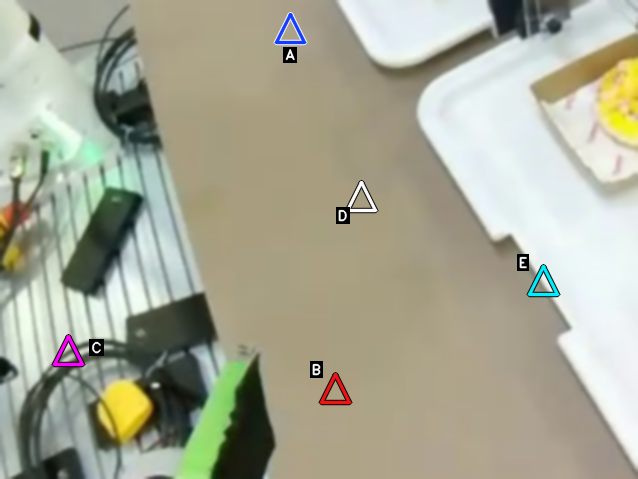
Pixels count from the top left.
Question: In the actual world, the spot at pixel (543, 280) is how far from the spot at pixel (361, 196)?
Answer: 7.6 inches

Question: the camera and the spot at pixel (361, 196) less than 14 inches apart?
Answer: no

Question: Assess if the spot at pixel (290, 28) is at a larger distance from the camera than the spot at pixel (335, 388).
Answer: yes

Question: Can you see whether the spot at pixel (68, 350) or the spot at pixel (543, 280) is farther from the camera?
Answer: the spot at pixel (68, 350)

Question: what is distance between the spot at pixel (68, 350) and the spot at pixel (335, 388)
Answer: 17.9 inches

